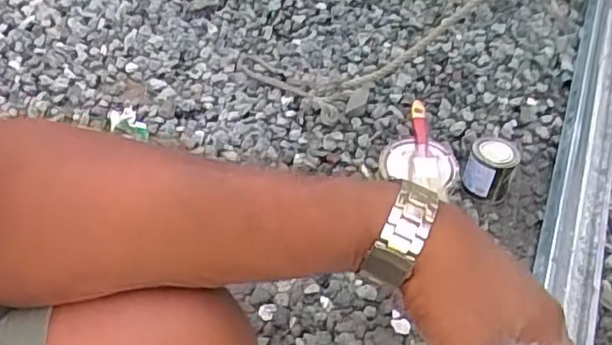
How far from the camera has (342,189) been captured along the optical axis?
0.293 meters

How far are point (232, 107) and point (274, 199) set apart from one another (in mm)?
848

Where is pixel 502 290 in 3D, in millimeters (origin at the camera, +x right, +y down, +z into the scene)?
(96, 57, 294)

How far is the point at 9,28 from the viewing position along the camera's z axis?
1.203 metres

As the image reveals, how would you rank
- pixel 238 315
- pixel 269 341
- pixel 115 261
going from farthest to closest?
pixel 269 341
pixel 238 315
pixel 115 261

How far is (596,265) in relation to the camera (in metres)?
0.872

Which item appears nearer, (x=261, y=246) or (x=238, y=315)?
(x=261, y=246)

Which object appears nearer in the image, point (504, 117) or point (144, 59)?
point (504, 117)

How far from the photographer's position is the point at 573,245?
35.21 inches

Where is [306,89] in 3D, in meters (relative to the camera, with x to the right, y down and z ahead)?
(0.001, -0.155, 1.122)

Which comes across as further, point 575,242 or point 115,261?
point 575,242

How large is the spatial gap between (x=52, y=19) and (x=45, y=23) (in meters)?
0.019

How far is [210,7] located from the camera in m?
1.311

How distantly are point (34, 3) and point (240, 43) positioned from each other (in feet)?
1.487

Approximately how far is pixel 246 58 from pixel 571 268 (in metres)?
0.715

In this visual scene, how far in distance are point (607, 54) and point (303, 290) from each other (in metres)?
0.825

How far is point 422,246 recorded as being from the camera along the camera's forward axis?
289 mm

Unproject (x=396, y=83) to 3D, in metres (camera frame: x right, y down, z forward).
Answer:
(0.172, -0.169, 1.142)

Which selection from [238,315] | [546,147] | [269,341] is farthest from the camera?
[546,147]

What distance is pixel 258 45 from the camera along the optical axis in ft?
4.080

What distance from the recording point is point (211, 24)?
1290mm

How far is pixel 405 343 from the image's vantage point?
2.616 feet

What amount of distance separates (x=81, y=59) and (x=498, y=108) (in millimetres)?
807
